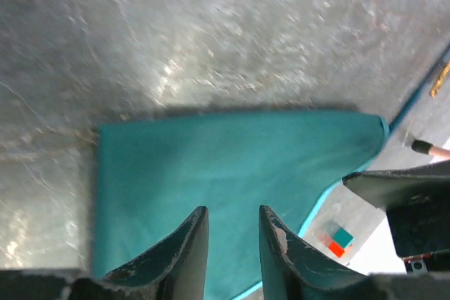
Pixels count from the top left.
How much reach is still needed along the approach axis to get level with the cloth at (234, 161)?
41 millimetres.

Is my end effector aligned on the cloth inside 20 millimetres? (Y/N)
Y.

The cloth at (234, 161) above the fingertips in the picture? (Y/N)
Y.

